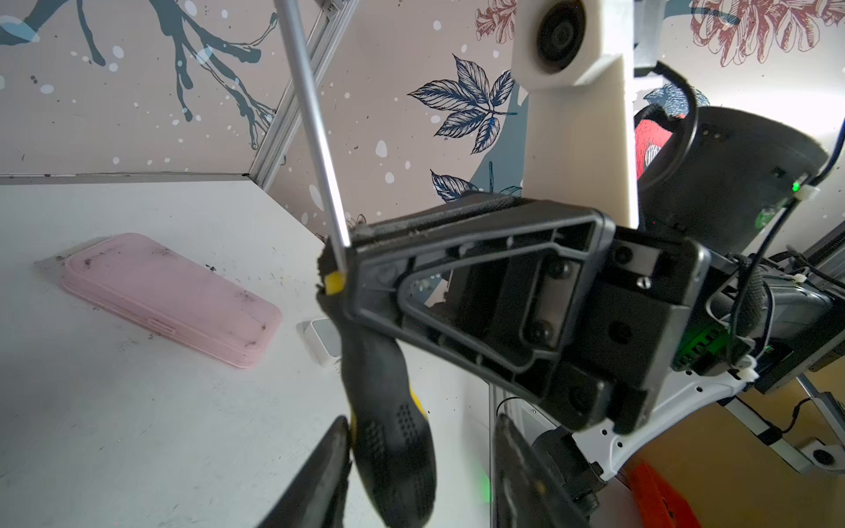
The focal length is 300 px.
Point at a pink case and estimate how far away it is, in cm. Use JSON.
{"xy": [130, 276], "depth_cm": 31.5}
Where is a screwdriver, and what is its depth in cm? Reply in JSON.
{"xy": [388, 424], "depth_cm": 8.3}
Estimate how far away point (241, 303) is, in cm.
37.8
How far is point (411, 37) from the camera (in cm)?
60.2
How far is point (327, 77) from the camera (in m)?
0.665
